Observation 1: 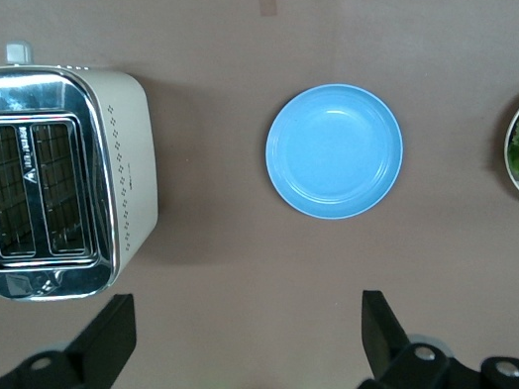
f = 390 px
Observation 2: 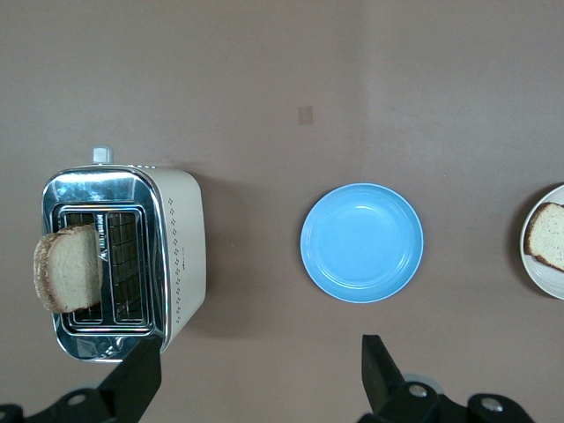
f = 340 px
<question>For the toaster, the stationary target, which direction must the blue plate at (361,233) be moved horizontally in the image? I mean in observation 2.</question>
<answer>Left.</answer>
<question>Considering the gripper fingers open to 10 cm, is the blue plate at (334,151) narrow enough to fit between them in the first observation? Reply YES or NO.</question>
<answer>NO.</answer>
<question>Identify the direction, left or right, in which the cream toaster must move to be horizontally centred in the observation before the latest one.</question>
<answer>Right.</answer>
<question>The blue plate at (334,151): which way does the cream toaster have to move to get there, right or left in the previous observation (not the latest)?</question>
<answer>Right.</answer>
